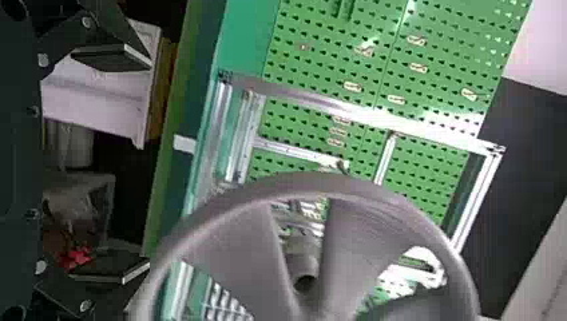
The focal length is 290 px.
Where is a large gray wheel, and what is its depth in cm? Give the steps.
Position in the image: (225, 241)
Opposite edges: (159, 246), (449, 246)
Span in pixels = 449 - 159 = 290 px
True span ≈ 22.2 cm
Distance from the camera = focal length × true span / span in pixels = 290 × 22.2 / 290 = 22.2 cm
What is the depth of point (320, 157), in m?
1.25
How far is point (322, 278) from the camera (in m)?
0.24
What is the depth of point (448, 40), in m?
1.20
